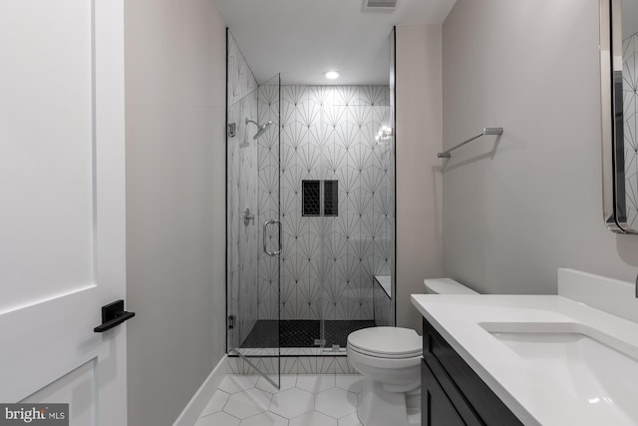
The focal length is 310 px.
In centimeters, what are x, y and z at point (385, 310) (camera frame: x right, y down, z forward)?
(54, 79, 249)

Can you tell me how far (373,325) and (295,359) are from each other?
2.44 ft

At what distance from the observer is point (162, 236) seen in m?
1.41

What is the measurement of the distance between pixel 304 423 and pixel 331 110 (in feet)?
8.19

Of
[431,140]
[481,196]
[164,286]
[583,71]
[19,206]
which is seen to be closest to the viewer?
[19,206]

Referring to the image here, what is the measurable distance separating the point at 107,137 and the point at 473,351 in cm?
109

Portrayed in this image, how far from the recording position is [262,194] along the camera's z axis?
225 cm

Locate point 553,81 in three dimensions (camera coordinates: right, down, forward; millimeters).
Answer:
(891, -499, 1166)

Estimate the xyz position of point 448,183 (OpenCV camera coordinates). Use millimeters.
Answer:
(914, -212, 2176)

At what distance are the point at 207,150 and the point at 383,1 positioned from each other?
4.85 ft

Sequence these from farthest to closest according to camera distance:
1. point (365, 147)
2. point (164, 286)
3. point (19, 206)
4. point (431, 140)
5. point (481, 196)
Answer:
1. point (365, 147)
2. point (431, 140)
3. point (481, 196)
4. point (164, 286)
5. point (19, 206)

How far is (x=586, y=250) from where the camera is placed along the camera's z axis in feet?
3.34

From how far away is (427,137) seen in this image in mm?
2279

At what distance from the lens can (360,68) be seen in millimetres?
2828

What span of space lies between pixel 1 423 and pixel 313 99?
306 centimetres

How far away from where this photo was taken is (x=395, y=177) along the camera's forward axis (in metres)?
2.28

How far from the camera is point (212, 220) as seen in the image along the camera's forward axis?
2.04m

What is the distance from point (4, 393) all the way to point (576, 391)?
1181 millimetres

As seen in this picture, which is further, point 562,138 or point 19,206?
point 562,138

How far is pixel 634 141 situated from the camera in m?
0.86

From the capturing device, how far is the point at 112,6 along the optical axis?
883 mm

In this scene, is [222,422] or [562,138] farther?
[222,422]

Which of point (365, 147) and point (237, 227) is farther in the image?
point (365, 147)
